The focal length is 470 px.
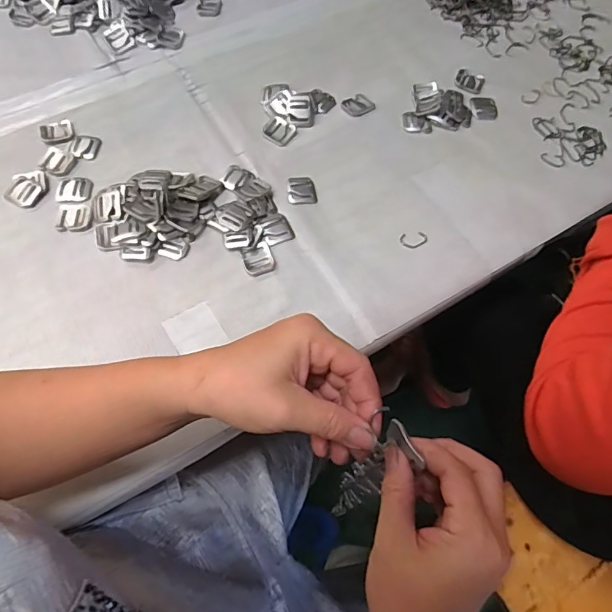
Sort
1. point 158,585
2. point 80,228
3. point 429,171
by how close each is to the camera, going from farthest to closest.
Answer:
1. point 429,171
2. point 80,228
3. point 158,585

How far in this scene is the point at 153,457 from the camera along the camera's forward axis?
15.33 inches

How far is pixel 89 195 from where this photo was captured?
1.644ft

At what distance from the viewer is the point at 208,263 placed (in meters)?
0.470

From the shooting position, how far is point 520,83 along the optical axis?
595 mm

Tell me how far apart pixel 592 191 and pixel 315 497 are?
0.866 meters

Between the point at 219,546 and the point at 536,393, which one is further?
the point at 219,546

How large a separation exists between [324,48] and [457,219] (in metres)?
0.300

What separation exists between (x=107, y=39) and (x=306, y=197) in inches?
13.94

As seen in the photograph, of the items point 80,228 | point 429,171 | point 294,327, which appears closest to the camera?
point 294,327

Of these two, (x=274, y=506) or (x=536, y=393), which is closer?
(x=536, y=393)

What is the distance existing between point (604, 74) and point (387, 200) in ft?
1.213

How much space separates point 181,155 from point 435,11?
42.4 centimetres

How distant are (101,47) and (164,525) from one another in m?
0.576

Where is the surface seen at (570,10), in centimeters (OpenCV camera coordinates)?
(37.9, -42.3, 66.8)

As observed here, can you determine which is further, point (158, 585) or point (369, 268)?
point (369, 268)

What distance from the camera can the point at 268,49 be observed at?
1.996 feet

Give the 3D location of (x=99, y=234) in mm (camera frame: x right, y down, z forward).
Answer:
(-212, -73, 478)

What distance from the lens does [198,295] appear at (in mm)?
452

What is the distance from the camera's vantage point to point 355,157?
537 millimetres

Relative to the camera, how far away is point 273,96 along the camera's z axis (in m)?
0.563

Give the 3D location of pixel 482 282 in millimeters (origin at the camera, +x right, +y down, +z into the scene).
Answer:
(183, -24, 481)

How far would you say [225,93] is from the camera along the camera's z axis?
0.576 meters
